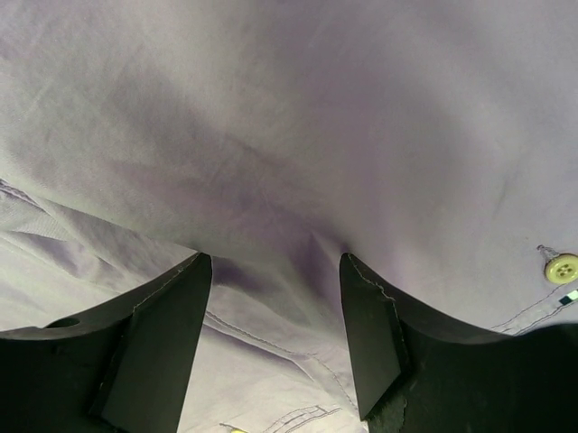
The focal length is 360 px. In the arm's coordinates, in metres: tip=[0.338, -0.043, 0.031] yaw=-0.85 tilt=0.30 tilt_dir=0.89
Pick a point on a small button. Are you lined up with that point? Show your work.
Small button: at (562, 268)
Going straight down, the gripper lands at: (275, 250)
Gap right in the picture: about 0.130 m
Gap up in the picture: about -0.008 m
Picture right, in the arm's axes = (cos(yaw), sin(yaw)) = (cos(-0.85), sin(-0.85)) = (0.660, -0.751)
Picture up, in the arm's axes = (-sin(yaw), cos(yaw)) = (0.751, 0.660)
Move = gap right * picture right + gap up * picture up = 0.130 * (0.660, -0.751) + (-0.008) * (0.751, 0.660) = (0.080, -0.103) m
New position = tip + move = (0.338, -0.043) + (0.080, -0.103) = (0.418, -0.146) m
Length of the move = sqrt(0.080^2 + (-0.103)^2) = 0.130 m
Lined up (within 0.02 m)? 0.130 >= 0.02, so no
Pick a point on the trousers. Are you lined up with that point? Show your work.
Trousers: at (271, 135)
Going straight down, the gripper lands at: (275, 250)
Gap right in the picture: about -0.001 m
Gap up in the picture: about 0.050 m
Picture right, in the arm's axes = (cos(yaw), sin(yaw)) = (cos(-0.85), sin(-0.85)) = (0.660, -0.751)
Picture up, in the arm's axes = (-sin(yaw), cos(yaw)) = (0.751, 0.660)
Move = gap right * picture right + gap up * picture up = -0.001 * (0.660, -0.751) + 0.050 * (0.751, 0.660) = (0.037, 0.034) m
New position = tip + move = (0.338, -0.043) + (0.037, 0.034) = (0.375, -0.009) m
Length of the move = sqrt(0.037^2 + 0.034^2) = 0.050 m
Lined up (within 0.02 m)? 0.050 >= 0.02, so no
